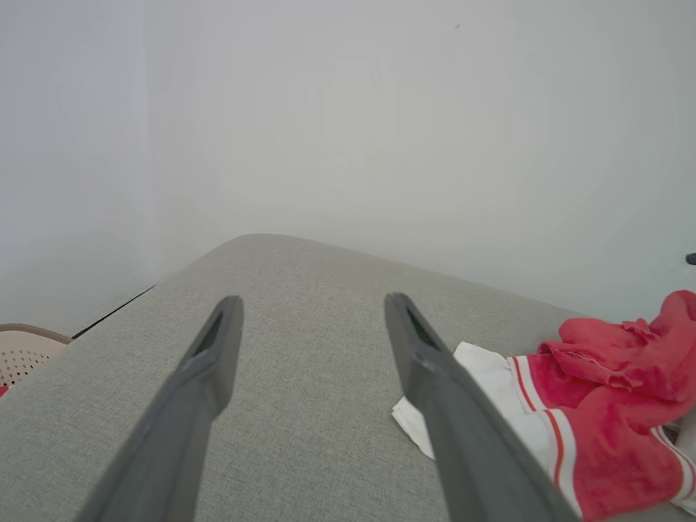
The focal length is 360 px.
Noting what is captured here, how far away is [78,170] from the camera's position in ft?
2.02

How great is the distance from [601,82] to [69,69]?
84.0 cm

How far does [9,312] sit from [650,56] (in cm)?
108.6

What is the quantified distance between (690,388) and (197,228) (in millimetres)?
832

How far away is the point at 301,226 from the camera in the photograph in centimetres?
74.4

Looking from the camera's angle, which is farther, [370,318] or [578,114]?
[578,114]

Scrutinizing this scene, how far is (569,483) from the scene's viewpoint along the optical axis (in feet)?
0.81

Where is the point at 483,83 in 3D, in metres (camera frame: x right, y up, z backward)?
(0.211, 0.276, -0.562)

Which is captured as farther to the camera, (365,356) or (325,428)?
(365,356)

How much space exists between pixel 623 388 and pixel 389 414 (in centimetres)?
17.4

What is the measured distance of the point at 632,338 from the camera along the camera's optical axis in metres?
0.32

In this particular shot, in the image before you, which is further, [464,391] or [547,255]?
[547,255]

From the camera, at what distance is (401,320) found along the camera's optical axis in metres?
0.09

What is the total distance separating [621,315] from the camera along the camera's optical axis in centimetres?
68.0

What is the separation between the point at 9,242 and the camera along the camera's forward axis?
0.53 m

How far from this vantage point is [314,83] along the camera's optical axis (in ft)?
2.02

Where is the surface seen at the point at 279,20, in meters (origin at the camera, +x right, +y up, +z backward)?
(-0.116, 0.411, -0.585)
